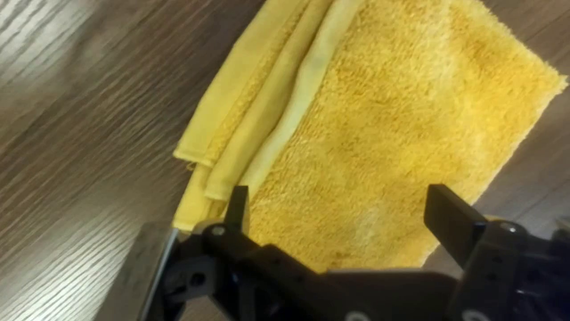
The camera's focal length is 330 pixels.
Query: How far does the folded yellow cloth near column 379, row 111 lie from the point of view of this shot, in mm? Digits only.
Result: 172
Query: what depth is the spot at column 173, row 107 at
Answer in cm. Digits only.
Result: 16.6
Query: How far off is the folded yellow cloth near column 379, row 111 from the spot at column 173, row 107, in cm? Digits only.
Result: 10.6
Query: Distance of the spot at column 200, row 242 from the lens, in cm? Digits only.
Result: 11.4
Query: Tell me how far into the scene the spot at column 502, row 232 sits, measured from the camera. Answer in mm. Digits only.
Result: 108
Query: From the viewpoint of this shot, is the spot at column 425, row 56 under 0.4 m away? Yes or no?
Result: Yes.
